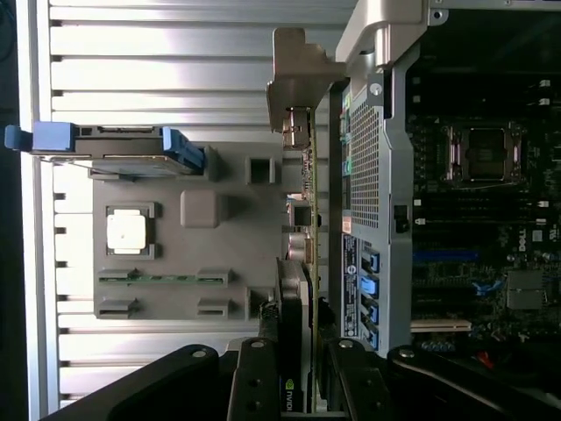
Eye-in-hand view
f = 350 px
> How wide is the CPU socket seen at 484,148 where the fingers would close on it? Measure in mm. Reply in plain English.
Width-wise, the CPU socket seen at 484,148 comes in at 86 mm.
